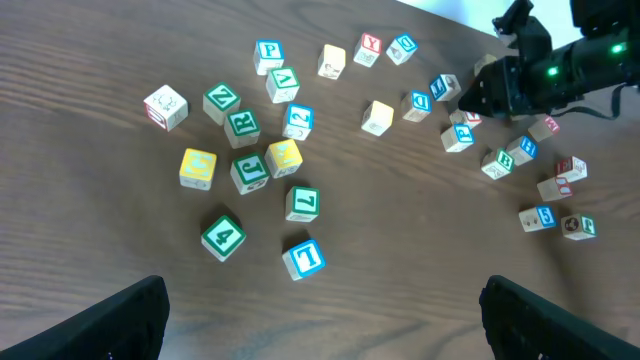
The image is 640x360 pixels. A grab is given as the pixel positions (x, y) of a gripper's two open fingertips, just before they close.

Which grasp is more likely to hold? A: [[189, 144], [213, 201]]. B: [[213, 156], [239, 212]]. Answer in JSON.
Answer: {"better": "A", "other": "slips"}

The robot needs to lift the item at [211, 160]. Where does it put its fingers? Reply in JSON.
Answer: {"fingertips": [[173, 168], [223, 178]]}

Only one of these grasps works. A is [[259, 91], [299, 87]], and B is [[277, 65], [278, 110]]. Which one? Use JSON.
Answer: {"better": "A", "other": "blocked"}

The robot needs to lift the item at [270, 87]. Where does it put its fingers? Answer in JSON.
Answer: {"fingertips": [[253, 79], [306, 100]]}

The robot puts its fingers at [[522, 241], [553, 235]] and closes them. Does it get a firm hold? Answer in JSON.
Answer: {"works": false, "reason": "slips"}

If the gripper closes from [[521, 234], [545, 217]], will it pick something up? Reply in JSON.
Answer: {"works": true}

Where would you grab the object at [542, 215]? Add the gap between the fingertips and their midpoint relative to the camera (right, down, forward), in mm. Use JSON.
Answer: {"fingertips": [[515, 198], [543, 245]], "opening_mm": 76, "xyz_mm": [307, 61, 478]}

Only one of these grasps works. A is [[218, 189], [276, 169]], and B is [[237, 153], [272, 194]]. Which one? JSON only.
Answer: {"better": "B", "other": "blocked"}

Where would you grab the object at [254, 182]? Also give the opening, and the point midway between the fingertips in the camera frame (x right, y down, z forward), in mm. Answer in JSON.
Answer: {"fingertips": [[238, 153], [256, 202]], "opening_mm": 60, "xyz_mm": [-83, -4, 359]}

